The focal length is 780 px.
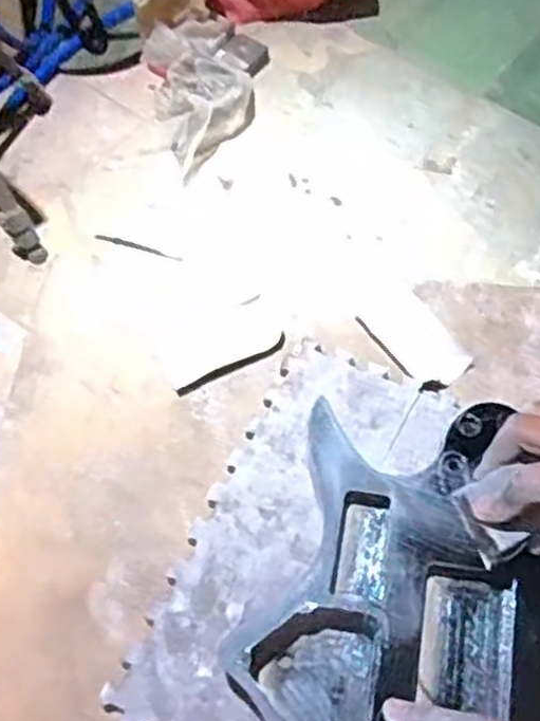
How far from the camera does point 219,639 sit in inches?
20.96

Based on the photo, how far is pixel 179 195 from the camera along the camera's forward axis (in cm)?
124.5

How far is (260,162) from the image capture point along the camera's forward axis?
126.6 cm

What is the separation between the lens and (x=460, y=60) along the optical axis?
4.462 ft

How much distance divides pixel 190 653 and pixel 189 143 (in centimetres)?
88.2

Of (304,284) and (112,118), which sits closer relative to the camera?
(304,284)

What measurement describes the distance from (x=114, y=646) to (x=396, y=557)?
0.653 feet

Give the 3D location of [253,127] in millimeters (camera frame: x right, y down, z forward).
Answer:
(-25, -383, 1297)

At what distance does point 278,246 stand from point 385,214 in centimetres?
17.6

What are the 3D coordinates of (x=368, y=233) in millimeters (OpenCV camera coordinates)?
(154, -198, 1201)

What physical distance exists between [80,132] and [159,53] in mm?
188

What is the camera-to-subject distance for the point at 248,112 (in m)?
1.288

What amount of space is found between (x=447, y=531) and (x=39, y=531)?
11.55 inches

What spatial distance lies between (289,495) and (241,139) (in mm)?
848

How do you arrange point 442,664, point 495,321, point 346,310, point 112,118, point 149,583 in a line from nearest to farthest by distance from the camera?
point 442,664
point 149,583
point 495,321
point 346,310
point 112,118

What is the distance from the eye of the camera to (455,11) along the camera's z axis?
1.407 meters

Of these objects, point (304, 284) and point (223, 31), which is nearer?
point (304, 284)

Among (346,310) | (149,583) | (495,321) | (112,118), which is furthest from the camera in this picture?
(112,118)

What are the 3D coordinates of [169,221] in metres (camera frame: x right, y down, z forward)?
(-0.150, -0.213, 1.223)

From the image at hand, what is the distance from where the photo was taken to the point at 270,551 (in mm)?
560

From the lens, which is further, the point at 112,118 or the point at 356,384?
the point at 112,118

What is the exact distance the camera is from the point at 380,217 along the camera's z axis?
121.2cm

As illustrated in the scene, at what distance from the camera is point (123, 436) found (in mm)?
617
